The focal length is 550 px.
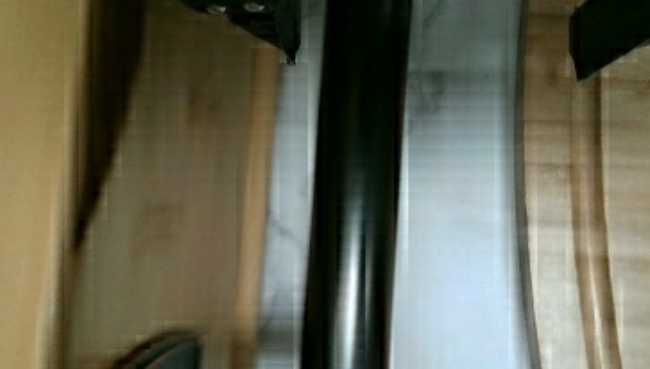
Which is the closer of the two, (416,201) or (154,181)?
(154,181)

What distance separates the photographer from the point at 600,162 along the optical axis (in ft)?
0.613

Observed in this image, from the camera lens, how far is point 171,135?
14.3cm

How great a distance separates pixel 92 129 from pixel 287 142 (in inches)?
4.73

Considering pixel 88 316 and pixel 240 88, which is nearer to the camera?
pixel 88 316

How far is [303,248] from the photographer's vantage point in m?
0.219

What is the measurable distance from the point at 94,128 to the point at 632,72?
171mm

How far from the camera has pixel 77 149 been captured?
0.101m

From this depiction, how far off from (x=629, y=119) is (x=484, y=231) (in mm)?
62

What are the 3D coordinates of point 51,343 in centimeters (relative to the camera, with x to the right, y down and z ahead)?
(-4.8, 2.8, 9.7)

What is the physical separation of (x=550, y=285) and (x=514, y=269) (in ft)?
0.058

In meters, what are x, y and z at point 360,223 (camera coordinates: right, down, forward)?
(0.008, 0.009, 0.127)

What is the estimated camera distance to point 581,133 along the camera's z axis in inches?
7.43

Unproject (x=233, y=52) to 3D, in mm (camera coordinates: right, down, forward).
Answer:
(-31, -44, 185)

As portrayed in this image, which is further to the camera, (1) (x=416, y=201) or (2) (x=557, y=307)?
(1) (x=416, y=201)

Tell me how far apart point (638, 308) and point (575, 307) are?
0.019 m

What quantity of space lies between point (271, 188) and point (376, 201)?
0.099 metres

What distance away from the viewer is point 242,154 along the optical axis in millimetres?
198

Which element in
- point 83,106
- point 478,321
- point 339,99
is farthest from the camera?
point 478,321

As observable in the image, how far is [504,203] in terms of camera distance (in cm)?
20.6

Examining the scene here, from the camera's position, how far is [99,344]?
0.116m

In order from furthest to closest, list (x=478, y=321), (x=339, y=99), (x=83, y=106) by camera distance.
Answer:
(x=478, y=321), (x=339, y=99), (x=83, y=106)

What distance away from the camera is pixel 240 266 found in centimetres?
20.2
